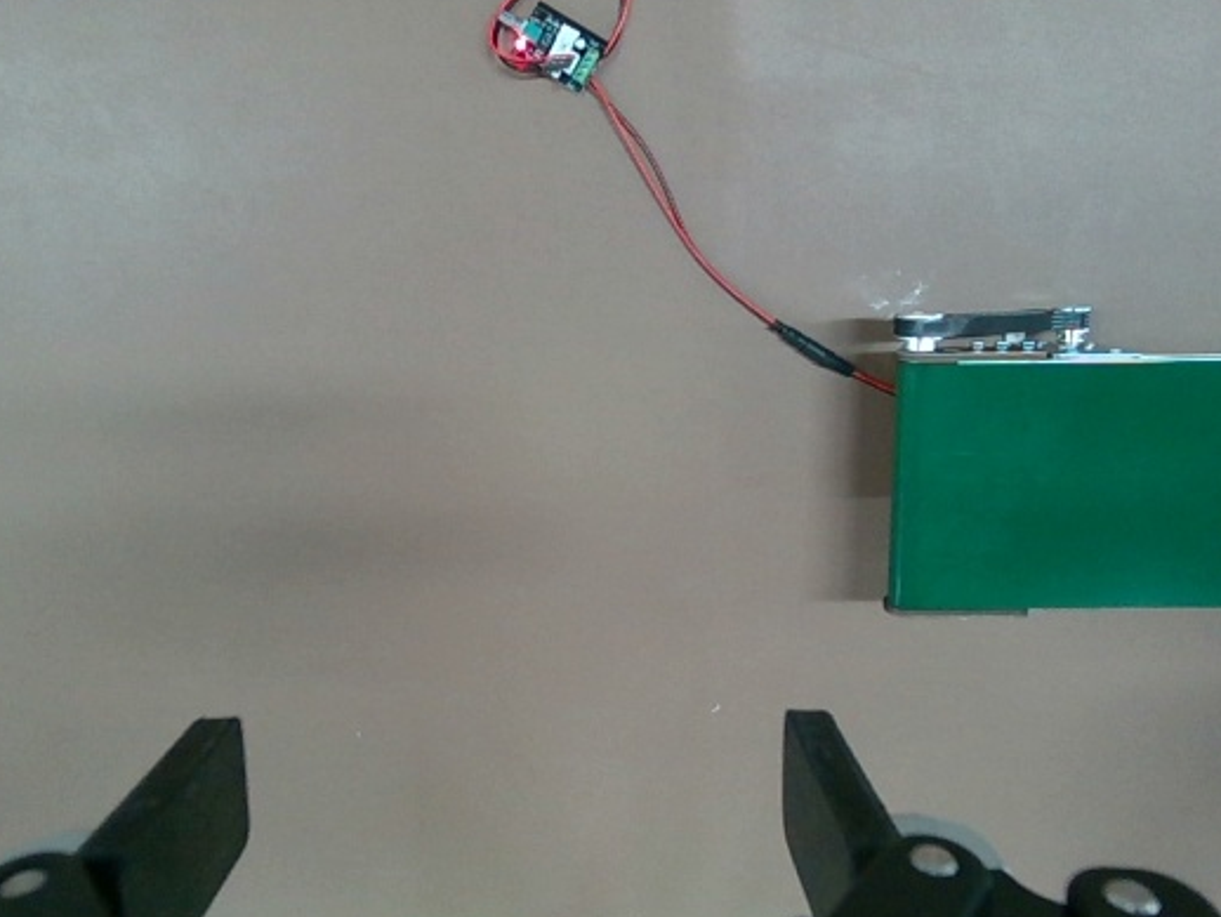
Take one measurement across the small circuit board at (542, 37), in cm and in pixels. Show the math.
Actual size ≈ 6.4 cm
Edges: (503, 14), (594, 68)
Size in pixels = √((594 - 503)² + (68 - 14)²) = 106 px
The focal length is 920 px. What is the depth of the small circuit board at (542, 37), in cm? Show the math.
Distance = focal length × actual size / size in pixels = 920 × 6.4 / 106 = 55.5 cm
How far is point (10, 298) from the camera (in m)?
0.598
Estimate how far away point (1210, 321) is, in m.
0.574
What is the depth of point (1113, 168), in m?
0.560
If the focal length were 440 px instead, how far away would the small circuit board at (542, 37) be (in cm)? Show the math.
Distance = focal length × actual size / size in pixels = 440 × 6.4 / 106 = 26.6 cm
